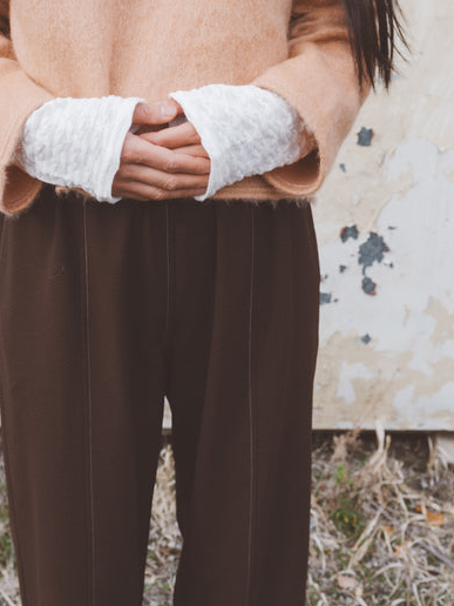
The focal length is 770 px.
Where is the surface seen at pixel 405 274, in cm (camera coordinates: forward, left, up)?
(237, -54, 9)

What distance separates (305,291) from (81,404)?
402mm

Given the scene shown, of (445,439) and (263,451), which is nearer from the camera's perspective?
(263,451)

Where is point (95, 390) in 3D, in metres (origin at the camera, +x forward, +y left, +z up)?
(1.21, 0.21, -0.14)

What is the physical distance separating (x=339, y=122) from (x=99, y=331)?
1.57ft

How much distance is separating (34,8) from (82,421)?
630mm

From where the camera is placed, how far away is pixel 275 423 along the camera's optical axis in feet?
4.26

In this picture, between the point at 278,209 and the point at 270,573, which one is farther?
the point at 270,573

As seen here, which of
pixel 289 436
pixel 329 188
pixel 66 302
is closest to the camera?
pixel 66 302

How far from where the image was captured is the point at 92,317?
1.16 m

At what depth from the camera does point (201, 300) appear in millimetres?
1189

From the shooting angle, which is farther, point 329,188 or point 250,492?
point 329,188

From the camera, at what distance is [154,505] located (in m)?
2.36

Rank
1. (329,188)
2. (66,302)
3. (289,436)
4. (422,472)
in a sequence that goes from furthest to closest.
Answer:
(422,472) → (329,188) → (289,436) → (66,302)

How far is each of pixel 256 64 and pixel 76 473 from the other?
71 cm

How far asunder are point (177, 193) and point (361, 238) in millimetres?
1337

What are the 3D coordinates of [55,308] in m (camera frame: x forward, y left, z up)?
(1.15, 0.26, -0.01)

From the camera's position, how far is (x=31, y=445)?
1254 millimetres

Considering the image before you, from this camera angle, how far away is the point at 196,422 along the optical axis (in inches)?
53.4

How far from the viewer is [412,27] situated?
203 centimetres

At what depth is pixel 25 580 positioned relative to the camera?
1.43 m

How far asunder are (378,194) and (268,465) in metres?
1.16

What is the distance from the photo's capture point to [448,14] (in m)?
2.02
